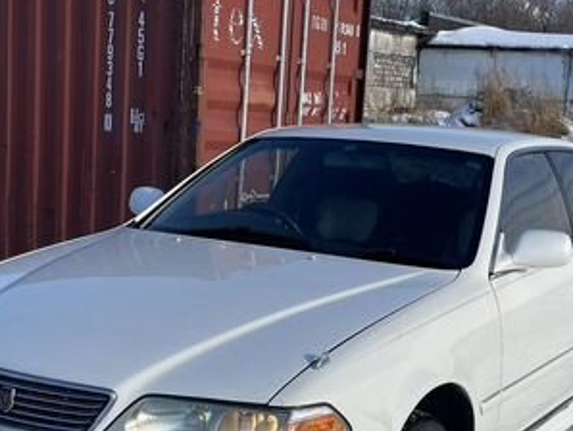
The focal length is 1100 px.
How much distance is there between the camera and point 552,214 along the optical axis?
14.9 ft

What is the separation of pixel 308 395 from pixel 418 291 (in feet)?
2.59

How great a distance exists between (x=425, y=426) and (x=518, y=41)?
31.2 m

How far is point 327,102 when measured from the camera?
899 cm

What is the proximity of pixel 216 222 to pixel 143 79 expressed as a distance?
137 inches

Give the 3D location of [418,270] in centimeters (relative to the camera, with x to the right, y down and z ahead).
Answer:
(45, 19, 375)

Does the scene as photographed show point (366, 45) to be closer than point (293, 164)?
No

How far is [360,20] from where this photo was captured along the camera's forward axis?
30.4 feet

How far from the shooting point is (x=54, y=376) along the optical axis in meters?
2.98

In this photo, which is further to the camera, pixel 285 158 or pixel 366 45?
pixel 366 45

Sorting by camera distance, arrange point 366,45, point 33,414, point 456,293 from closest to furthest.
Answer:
point 33,414 → point 456,293 → point 366,45

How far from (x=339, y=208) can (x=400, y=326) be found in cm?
106

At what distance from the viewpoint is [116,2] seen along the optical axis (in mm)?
7727

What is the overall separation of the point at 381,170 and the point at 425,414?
51.3 inches

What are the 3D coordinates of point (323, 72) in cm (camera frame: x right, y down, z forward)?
(30, -113, 889)

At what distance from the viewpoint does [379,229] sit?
13.3ft

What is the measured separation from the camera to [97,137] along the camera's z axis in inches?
311

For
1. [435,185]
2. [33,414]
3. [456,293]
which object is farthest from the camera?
[435,185]

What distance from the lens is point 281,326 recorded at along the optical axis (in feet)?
10.4

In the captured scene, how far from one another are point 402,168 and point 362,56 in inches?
206

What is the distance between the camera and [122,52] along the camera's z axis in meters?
7.74

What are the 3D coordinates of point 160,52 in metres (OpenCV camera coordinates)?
(-0.85, -1.09, 7.58)
